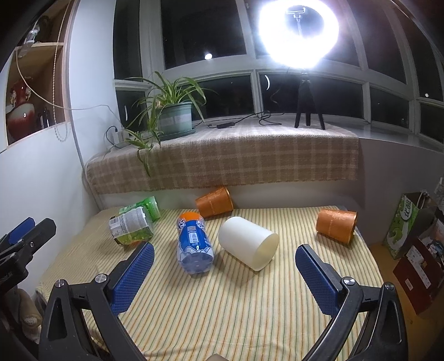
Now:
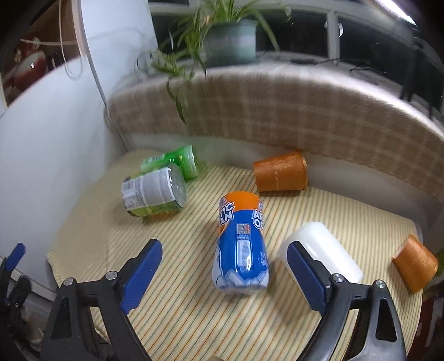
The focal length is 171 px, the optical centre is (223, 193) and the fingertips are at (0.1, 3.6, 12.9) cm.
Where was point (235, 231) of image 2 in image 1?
[186, 230]
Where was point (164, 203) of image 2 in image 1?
[140, 229]
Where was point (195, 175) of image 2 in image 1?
[158, 216]
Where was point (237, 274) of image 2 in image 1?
[191, 247]
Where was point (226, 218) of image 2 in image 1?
[181, 227]
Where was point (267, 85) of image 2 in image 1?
[196, 148]
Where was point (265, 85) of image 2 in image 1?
[196, 148]
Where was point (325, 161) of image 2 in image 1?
[243, 188]
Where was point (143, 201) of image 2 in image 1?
[126, 229]
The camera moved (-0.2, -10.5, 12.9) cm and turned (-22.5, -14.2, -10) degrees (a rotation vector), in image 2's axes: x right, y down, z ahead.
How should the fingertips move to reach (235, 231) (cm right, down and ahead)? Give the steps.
In image 1: (186, 230)
Lens distortion: small
Without the rotation = (186, 230) rotated by (22.5, 14.2, 10) degrees = (229, 159)
Parallax in y = 159 - 231 = -72 px
Pixels from centre = 159 - 193 = -34 px
Depth = (focal length · move down - pixels from centre · move ahead) / parallax = (171 · (-10.5) - (-34) · 12.9) / (-72) = (-1795.5 - (-438.6)) / (-72) = -1356.9 / (-72) = 18.8 cm
Right of the camera = (x - centre x) · depth / focal length = (235 - 223) · 18.8 / 171 = 1.3 cm
Down from the camera = (y - centre y) · depth / focal length = (231 - 193) · 18.8 / 171 = 4.2 cm
Offset = (right, down, depth) - fingertips = (1.3, 4.2, 18.8) - (0.1, 3.6, 12.9) = (1.2, 0.6, 5.9) cm
Would closing now pinch that exact spot? no
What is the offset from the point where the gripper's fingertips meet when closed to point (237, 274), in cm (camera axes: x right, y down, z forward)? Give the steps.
In image 1: (191, 247)
Lens distortion: small
Without the rotation = (191, 247) rotated by (22.5, 14.2, 10) degrees = (232, 175)
Parallax in y = 175 - 274 = -99 px
Pixels from centre = 175 - 193 = -18 px
Depth = (focal length · move down - pixels from centre · move ahead) / parallax = (171 · (-10.5) - (-18) · 12.9) / (-99) = (-1795.5 - (-232.2)) / (-99) = -1563.3 / (-99) = 15.8 cm
Right of the camera ≈ 1.4 cm
Down from the camera ≈ 8.2 cm
Offset = (right, down, depth) - fingertips = (1.4, 8.2, 15.8) - (0.1, 3.6, 12.9) = (1.3, 4.6, 2.9) cm
Would closing now pinch that exact spot? no
